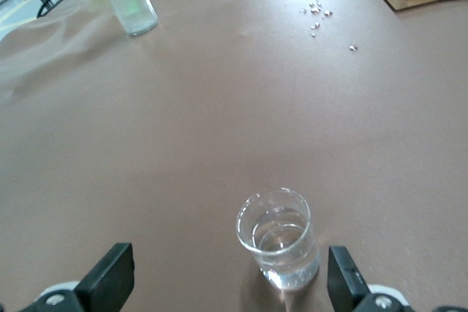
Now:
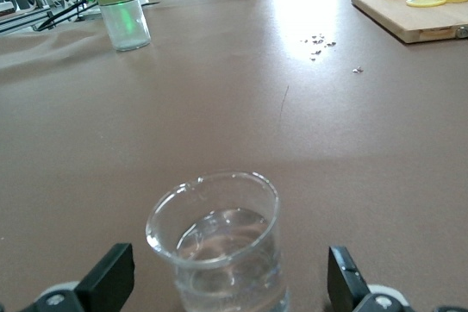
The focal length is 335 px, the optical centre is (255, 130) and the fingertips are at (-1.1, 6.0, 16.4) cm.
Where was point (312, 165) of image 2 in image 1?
[323, 152]
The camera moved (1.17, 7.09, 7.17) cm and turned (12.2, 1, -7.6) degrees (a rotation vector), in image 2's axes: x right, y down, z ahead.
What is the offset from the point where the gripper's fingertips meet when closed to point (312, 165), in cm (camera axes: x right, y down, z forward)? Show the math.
In image 1: (323, 152)
Lens distortion: small
With the camera's turn undone = (323, 152) rotated by (-12.2, -1, 7.6) degrees = (311, 234)
Disparity in y = 234 - 165 = 69 px
Pixels from centre = 234 - 130 = 104 px
Depth = (focal length · move down - pixels from centre · move ahead) / disparity = (335 · 7.09 - 104 · 7.17) / 69 = (2375.15 - 745.68) / 69 = 1629.47 / 69 = 23.6 cm
Right of the camera = (x - centre x) · depth / focal length = (312 - 255) · 23.6 / 335 = 4.0 cm
Down from the camera = (y - centre y) · depth / focal length = (165 - 130) · 23.6 / 335 = 2.5 cm
Offset = (right, down, depth) - fingertips = (4.0, 2.5, 23.6) - (-1.1, 6.0, 16.4) = (5.1, -3.5, 7.2) cm
Between the fingers? no
